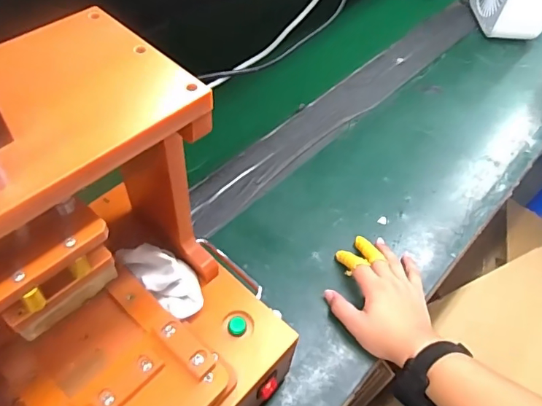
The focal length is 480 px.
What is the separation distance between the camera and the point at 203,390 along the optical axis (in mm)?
379

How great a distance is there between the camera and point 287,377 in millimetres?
531

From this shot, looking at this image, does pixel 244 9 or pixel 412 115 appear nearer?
pixel 412 115

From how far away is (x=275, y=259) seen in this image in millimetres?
625

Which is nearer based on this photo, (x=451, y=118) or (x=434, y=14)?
(x=451, y=118)

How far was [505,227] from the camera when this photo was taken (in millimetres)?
1174

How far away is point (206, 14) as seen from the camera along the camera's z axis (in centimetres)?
147.7

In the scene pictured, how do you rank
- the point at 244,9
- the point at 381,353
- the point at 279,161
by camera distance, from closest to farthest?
the point at 381,353, the point at 279,161, the point at 244,9

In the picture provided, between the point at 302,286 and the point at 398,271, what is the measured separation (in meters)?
0.122

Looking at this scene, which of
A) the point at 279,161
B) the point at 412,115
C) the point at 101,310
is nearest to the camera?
the point at 101,310

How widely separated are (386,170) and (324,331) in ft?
0.898

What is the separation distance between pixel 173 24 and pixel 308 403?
1221mm

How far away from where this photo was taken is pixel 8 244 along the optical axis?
27.6cm

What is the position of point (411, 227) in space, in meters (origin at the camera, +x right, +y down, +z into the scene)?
(0.200, 0.035, 0.666)

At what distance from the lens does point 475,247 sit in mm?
1188

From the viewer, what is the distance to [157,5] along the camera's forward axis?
1.374 m

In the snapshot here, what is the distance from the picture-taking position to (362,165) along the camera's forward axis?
0.719 m

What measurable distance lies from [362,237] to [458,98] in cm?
38.1

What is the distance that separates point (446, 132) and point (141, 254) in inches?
22.07

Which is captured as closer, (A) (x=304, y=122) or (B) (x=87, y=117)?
(B) (x=87, y=117)

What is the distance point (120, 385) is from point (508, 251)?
3.580ft

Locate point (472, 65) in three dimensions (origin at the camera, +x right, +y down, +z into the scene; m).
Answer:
(0.400, -0.272, 0.920)

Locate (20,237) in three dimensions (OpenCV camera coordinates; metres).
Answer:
(-0.142, 0.019, 0.278)
